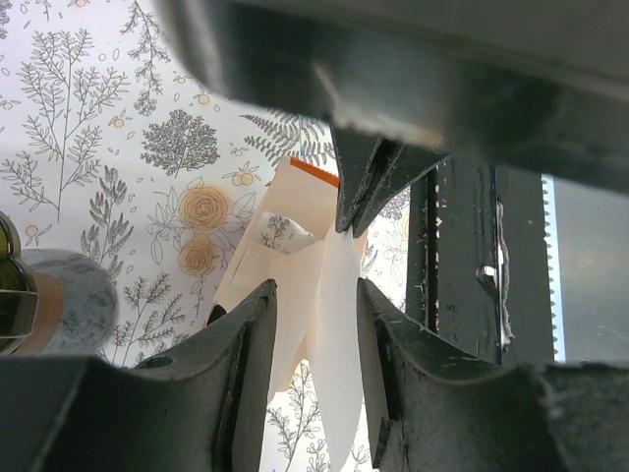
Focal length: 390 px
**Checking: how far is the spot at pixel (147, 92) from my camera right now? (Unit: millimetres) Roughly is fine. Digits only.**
327

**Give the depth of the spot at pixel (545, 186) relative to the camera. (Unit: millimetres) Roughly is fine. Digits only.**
381

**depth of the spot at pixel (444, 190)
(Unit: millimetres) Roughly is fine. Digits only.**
361

